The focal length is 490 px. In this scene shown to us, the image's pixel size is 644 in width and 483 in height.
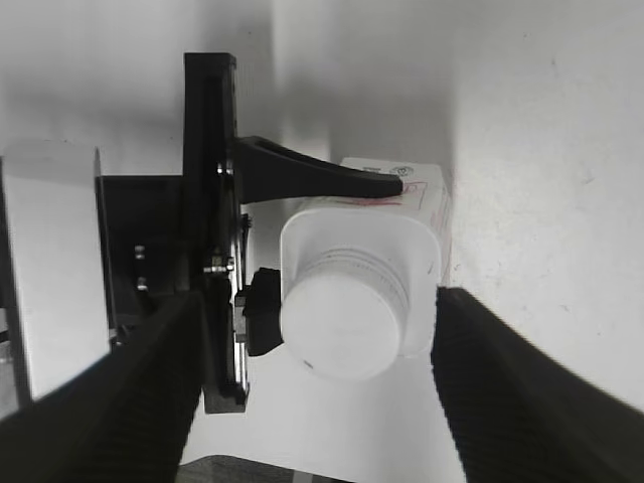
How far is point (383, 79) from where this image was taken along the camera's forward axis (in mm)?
240

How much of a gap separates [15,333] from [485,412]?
12.7 cm

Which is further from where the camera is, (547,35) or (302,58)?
(302,58)

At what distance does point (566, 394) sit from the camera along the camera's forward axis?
0.075 meters

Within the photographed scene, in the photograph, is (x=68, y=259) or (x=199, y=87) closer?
(x=68, y=259)

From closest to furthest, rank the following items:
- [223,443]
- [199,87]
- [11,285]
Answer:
[11,285] → [199,87] → [223,443]

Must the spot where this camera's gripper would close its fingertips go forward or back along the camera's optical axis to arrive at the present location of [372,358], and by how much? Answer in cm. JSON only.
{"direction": "forward", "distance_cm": 3.3}

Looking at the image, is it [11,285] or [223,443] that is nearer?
[11,285]

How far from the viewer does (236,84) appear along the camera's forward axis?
0.858 feet

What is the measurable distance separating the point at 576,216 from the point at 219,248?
167 mm

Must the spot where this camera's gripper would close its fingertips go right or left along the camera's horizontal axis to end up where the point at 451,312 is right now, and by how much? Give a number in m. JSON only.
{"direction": "right", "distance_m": 0.028}

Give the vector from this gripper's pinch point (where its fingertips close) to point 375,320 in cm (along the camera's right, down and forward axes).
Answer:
(1.7, 0.4, 3.0)

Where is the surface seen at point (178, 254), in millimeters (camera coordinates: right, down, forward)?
(-55, 12, 188)

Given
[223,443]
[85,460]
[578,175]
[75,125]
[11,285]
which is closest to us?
[85,460]

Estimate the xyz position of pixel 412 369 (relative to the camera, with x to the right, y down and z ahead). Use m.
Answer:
(0.052, 0.086, 0.291)

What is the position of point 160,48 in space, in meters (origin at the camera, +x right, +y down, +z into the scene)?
(-0.088, -0.094, 0.267)

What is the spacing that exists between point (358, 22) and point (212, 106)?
0.082 meters

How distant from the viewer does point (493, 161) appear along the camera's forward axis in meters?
0.238

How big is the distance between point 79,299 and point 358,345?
83 mm

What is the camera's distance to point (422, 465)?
313 mm

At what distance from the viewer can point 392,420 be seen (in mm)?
307

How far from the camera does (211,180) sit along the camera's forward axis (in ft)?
0.678

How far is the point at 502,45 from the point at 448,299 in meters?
0.156

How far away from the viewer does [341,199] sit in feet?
0.633

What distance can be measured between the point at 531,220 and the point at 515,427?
0.605ft

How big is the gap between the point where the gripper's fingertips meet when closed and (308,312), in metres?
0.035

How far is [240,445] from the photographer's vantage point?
353 mm
